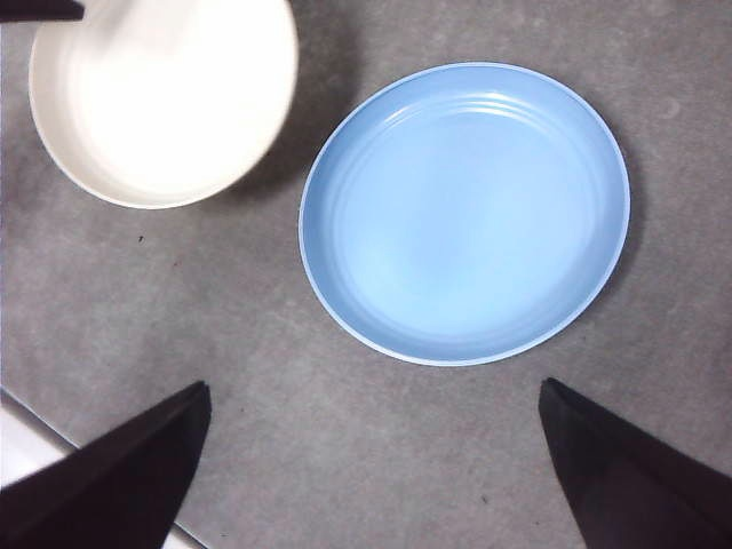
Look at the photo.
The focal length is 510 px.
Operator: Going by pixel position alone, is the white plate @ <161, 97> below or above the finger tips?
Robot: The white plate @ <161, 97> appears above the finger tips in the shot.
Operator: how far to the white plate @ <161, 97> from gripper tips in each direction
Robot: In the tool frame, the white plate @ <161, 97> is offset from the fingertips by 6.5 inches to the left, 2.1 inches up and 12.4 inches forward.
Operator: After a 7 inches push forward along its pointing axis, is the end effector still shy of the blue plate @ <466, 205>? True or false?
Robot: true
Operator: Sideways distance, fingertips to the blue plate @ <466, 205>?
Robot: The sideways correction needed to align the end effector with the blue plate @ <466, 205> is 2.3 inches to the right.
